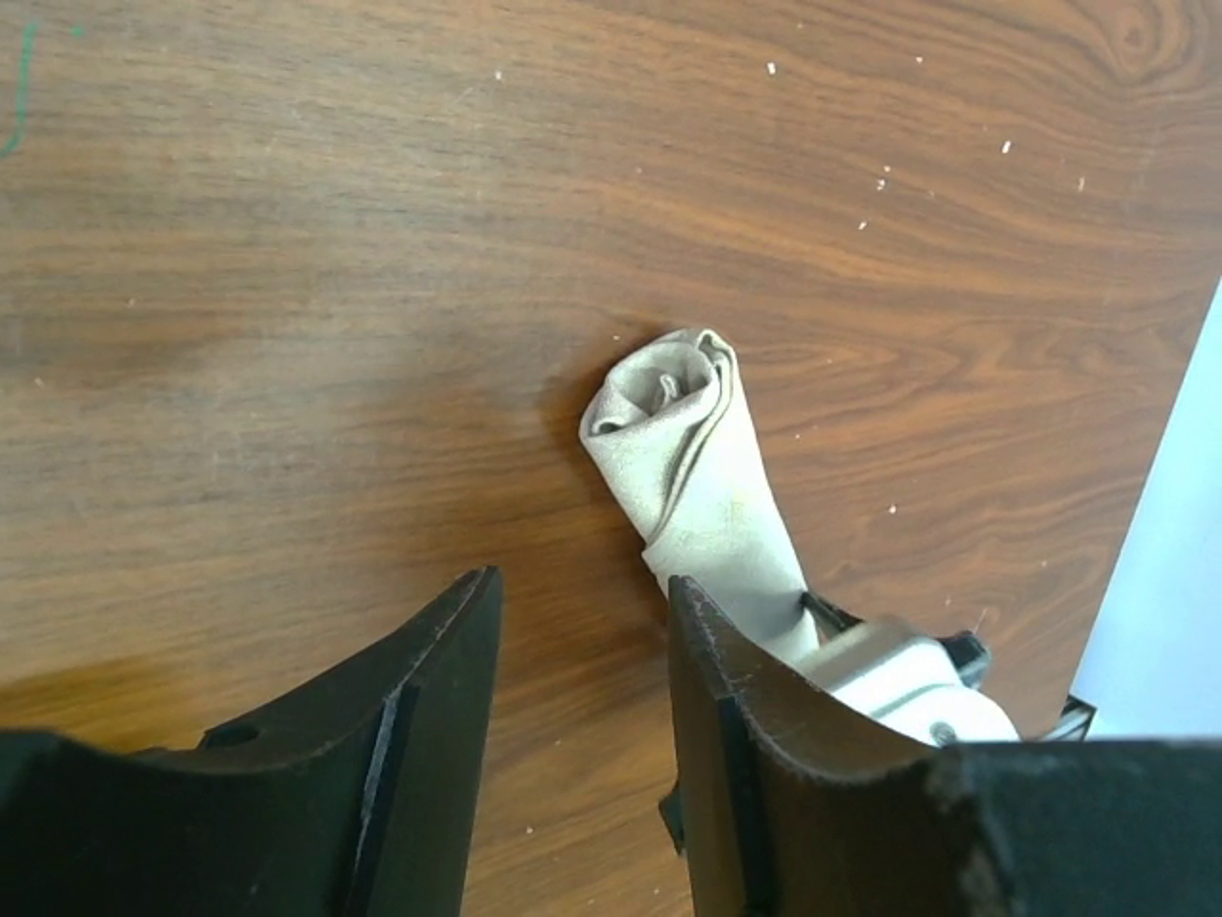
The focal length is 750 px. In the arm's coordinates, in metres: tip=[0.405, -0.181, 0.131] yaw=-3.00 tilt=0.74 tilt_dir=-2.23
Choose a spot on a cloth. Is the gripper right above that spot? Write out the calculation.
Cloth: at (669, 430)
Spot straight below the gripper: (395, 435)
Offset right in the image ≈ 0.085 m
Offset up in the image ≈ -0.004 m
Image right, in the arm's axes = (cos(yaw), sin(yaw)) = (cos(-3.00), sin(-3.00)) = (-0.990, -0.141)
Image up, in the arm's axes = (-sin(yaw), cos(yaw)) = (0.141, -0.990)
Move = offset right × image right + offset up × image up = 0.085 × (-0.990, -0.141) + (-0.004) × (0.141, -0.990) = (-0.085, -0.008) m
Goal = tip + move = (0.405, -0.181) + (-0.085, -0.008) = (0.320, -0.189) m
Distance to move = √((-0.085)² + (-0.008)²) = 0.085 m
Lined up (within 0.02 m)? 0.085 ≥ 0.02, so no
